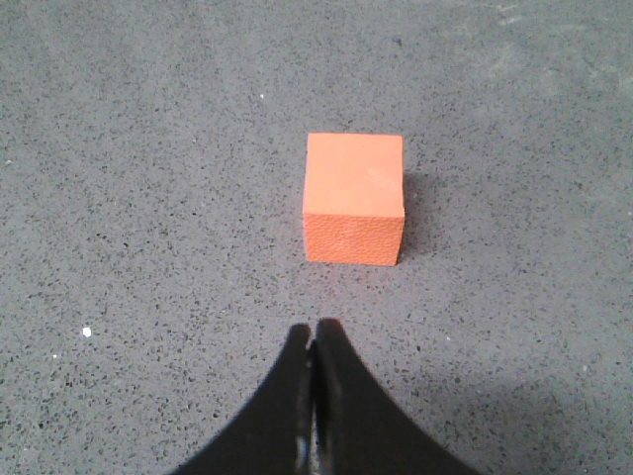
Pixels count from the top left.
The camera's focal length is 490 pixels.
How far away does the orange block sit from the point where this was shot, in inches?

about 11.0 inches

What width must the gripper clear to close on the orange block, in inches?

about 2.2 inches

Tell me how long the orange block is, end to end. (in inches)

about 3.2 inches

